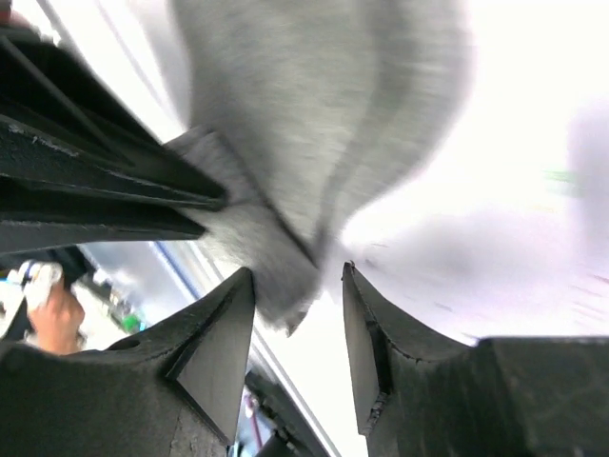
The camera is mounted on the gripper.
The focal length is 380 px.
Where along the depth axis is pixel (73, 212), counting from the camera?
11 centimetres

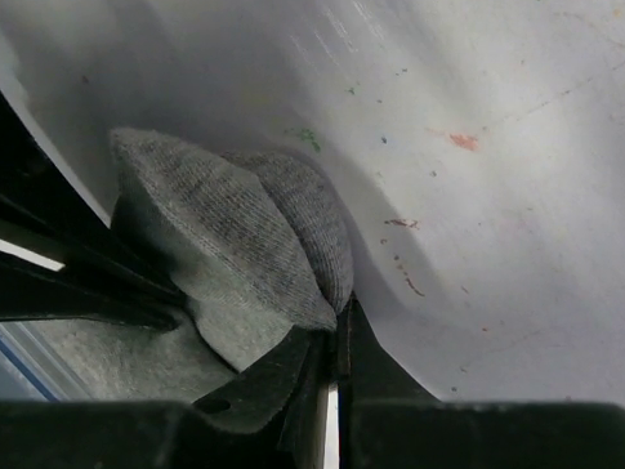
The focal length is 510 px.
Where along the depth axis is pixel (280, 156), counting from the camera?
13 centimetres

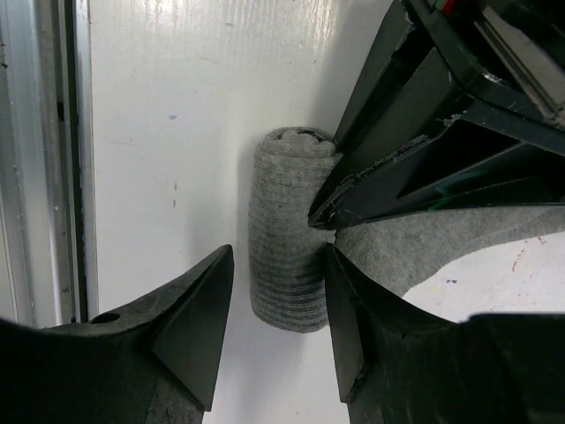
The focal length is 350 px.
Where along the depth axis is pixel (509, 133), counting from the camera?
8 centimetres

